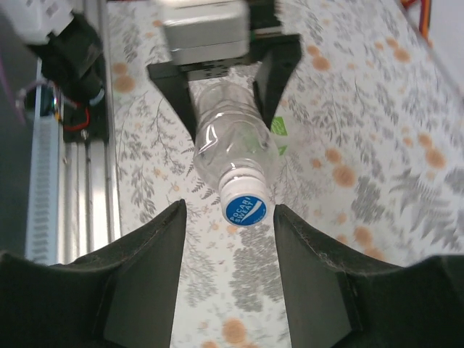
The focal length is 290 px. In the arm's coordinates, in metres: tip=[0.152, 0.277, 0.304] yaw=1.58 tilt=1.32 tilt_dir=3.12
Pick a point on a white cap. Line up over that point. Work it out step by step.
White cap: at (243, 192)
Going straight down, the gripper lands at: (226, 222)
Error right in the image ≈ 0.009 m
Error up in the image ≈ 0.013 m
Image right, in the arm's axes = (cos(yaw), sin(yaw)) = (cos(1.58), sin(1.58)) = (-0.009, 1.000)
Image up, in the arm's axes = (-sin(yaw), cos(yaw)) = (-1.000, -0.009)
Move = error right * image right + error up * image up = 0.009 * (-0.009, 1.000) + 0.013 * (-1.000, -0.009) = (-0.013, 0.009) m
Goal = tip + move = (0.152, 0.277) + (-0.013, 0.009) = (0.139, 0.286) m
Length of the move = sqrt((-0.013)^2 + 0.009^2) = 0.016 m
Lined up to begin with (within 0.02 m)? 0.016 < 0.02, so yes
